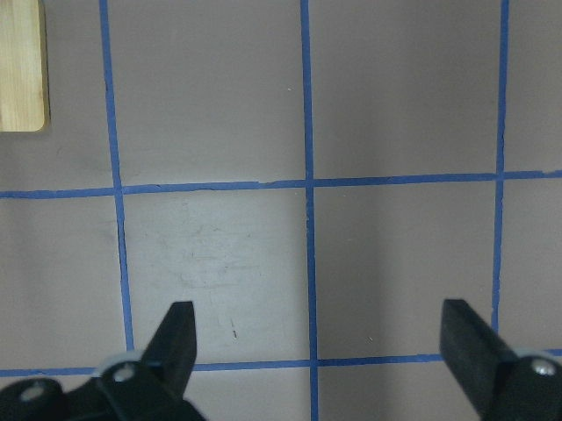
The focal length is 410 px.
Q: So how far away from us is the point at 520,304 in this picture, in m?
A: 0.534 meters
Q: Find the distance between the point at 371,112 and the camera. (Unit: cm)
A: 50.1 centimeters
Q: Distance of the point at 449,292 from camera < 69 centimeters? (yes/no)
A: yes
